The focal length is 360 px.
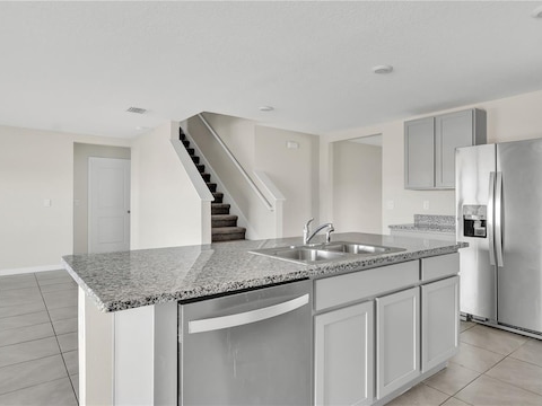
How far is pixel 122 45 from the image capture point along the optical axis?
2.68 m

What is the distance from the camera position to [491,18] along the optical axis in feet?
7.03

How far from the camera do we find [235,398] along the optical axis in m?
1.37

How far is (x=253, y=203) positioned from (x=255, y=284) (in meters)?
4.20

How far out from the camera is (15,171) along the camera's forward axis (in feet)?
19.5

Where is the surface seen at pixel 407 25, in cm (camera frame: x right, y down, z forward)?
(87, -114, 226)

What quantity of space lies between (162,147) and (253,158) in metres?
1.37

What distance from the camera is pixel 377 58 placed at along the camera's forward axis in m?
2.79

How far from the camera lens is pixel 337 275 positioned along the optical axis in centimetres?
173

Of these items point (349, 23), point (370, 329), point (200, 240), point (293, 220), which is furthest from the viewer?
point (293, 220)

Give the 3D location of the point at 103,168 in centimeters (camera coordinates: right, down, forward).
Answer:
(-317, -65, 709)

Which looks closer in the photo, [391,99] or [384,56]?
[384,56]

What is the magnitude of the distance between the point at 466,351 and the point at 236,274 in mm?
2299

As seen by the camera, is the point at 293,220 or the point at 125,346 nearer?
the point at 125,346

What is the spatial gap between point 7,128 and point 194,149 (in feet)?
9.57

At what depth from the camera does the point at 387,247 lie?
2179 millimetres

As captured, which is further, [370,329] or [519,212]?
[519,212]

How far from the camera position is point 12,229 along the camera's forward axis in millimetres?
5926

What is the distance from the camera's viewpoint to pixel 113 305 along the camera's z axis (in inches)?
43.4

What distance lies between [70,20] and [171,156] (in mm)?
2897

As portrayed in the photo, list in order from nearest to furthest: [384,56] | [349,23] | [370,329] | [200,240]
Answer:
1. [370,329]
2. [349,23]
3. [384,56]
4. [200,240]

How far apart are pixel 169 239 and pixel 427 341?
3967 millimetres

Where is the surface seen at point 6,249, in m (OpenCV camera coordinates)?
(-4.08, 0.73, 5.88)
